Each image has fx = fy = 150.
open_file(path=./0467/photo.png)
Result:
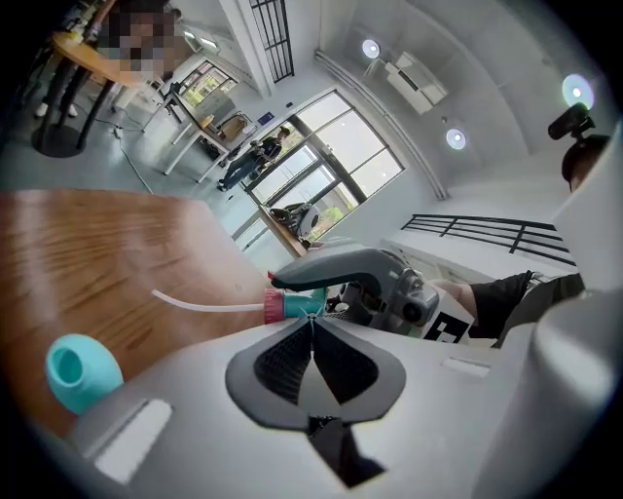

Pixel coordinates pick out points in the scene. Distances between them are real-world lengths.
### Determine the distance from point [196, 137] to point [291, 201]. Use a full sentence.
The actual distance between point [196, 137] and point [291, 201] is close to 304 centimetres.

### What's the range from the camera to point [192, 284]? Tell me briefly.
Point [192, 284] sits 27 centimetres from the camera.

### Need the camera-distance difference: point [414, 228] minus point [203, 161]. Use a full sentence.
Relative to the camera, point [414, 228] is deeper than point [203, 161] by 78 centimetres.

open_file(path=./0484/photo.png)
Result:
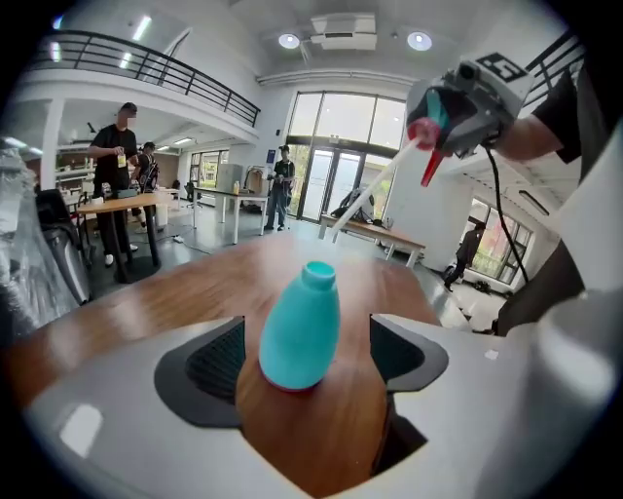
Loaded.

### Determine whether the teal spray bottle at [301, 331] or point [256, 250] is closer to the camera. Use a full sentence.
Looking at the teal spray bottle at [301, 331] and point [256, 250], what sits nearer the lens is the teal spray bottle at [301, 331].

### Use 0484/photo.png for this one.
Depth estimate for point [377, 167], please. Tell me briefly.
The scene depth at point [377, 167] is 361 centimetres.

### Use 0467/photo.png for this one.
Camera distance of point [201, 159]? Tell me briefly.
The distance from the camera to point [201, 159] is 260 centimetres.

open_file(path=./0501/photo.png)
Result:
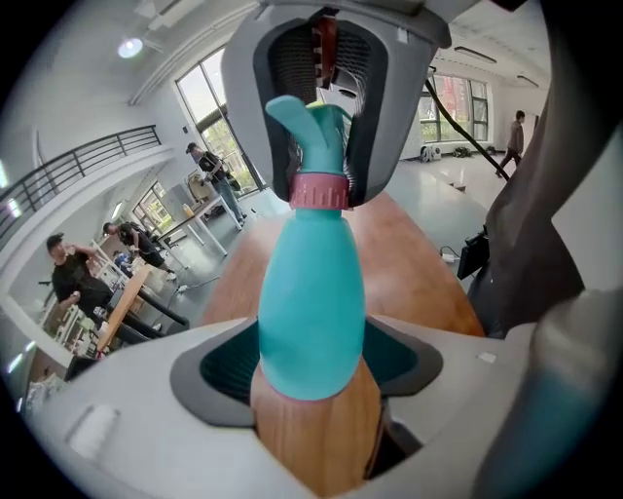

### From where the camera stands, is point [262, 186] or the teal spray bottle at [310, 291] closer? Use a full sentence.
From the camera's viewpoint, the closer of point [262, 186] and the teal spray bottle at [310, 291] is the teal spray bottle at [310, 291].

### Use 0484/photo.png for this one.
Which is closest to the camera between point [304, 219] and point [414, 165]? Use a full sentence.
From the camera's viewpoint, the closer of point [304, 219] and point [414, 165] is point [414, 165].

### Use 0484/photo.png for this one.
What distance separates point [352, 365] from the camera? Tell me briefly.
Point [352, 365] lies at roughly 16 centimetres from the camera.

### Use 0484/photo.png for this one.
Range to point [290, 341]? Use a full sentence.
Seen from the camera, point [290, 341] lies at a depth of 10 centimetres.

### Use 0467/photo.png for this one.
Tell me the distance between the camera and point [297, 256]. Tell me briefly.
The distance from the camera to point [297, 256] is 128 centimetres.

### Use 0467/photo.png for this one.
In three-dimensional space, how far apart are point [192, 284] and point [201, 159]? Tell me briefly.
The distance separating point [192, 284] and point [201, 159] is roughly 378 centimetres.

